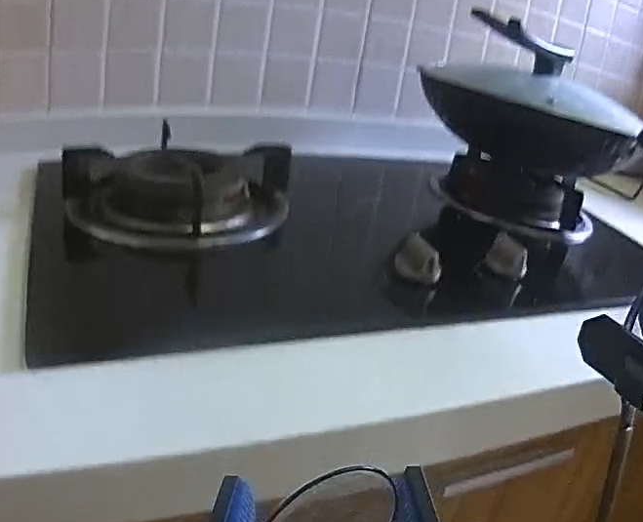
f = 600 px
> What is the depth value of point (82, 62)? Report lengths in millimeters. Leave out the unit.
712
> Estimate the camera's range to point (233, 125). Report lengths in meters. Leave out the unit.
0.813
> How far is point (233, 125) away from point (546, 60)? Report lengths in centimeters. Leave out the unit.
42.1
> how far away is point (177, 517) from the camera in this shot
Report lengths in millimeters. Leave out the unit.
311
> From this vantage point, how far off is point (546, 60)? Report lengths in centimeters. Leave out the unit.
66.5
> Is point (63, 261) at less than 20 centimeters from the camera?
No
